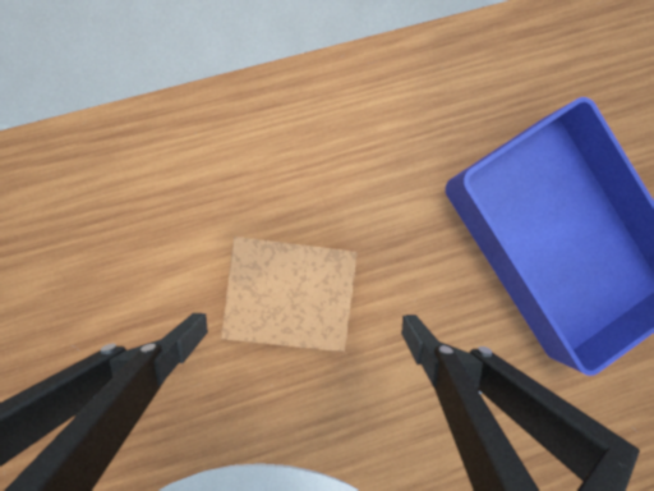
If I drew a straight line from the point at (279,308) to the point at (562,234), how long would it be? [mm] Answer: 232
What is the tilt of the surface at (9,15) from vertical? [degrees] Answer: 0
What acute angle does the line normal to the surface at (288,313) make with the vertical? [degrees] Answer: 0
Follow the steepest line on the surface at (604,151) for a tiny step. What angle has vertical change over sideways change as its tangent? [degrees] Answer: 90
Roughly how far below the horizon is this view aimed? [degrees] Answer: 87
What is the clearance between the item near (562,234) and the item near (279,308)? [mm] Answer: 89
